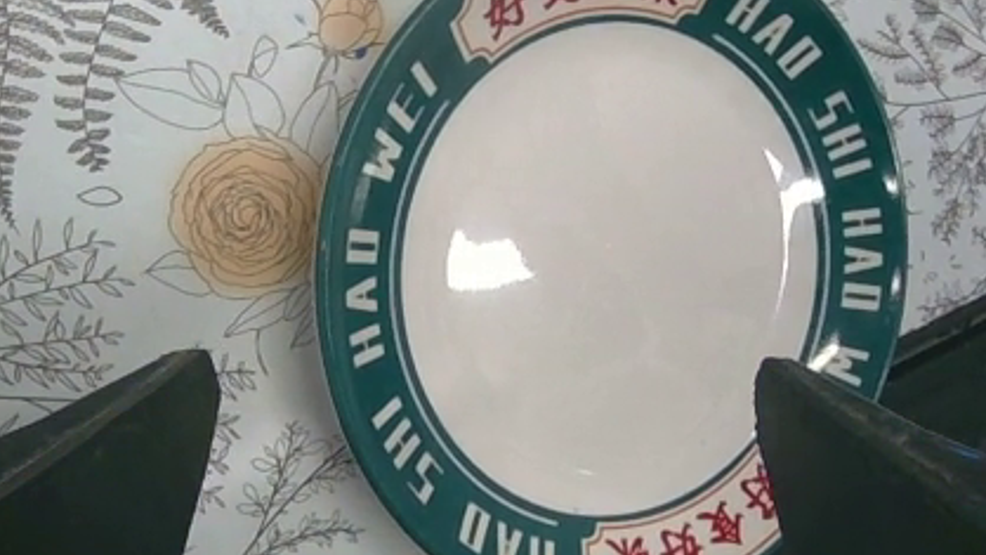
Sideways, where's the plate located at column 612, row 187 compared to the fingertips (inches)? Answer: 1.5 inches to the right
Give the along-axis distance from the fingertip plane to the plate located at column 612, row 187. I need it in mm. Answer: 117 millimetres
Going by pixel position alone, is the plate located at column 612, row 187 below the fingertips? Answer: no
